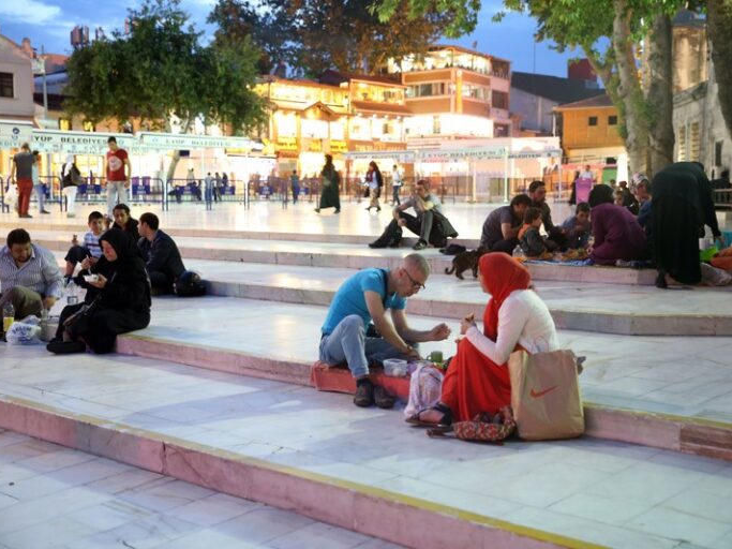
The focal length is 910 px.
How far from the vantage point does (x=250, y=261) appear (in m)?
14.4

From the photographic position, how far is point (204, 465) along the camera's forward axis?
16.9 ft

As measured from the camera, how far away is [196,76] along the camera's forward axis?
3840 centimetres

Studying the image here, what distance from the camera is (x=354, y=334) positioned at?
20.4 ft

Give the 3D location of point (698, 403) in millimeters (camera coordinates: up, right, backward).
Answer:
(-792, 2037, -5555)

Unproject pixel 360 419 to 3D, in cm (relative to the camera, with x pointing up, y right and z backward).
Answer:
(-94, -3, -585)

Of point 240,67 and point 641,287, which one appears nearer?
point 641,287

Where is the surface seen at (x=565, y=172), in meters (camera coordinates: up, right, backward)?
(4.66, 9.07, -41.28)

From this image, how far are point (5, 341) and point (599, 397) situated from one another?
5.90 meters

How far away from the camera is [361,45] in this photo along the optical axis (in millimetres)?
52847

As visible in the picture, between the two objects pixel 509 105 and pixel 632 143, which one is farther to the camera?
pixel 509 105

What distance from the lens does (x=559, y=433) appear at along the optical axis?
530 centimetres

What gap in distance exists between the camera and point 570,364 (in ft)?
17.2

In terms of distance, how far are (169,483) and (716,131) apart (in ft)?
92.5

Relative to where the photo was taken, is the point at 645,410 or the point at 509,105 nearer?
the point at 645,410

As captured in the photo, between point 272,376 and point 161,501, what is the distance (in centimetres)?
223

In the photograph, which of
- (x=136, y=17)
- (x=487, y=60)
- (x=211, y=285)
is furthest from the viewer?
(x=487, y=60)

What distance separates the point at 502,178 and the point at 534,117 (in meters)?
43.0

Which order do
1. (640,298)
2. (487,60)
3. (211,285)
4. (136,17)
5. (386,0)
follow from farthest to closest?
(487,60)
(136,17)
(386,0)
(211,285)
(640,298)

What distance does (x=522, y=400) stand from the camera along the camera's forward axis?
5.24m

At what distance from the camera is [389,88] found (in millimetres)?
62271

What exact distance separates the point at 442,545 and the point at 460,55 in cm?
6352

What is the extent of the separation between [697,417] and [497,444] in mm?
1152
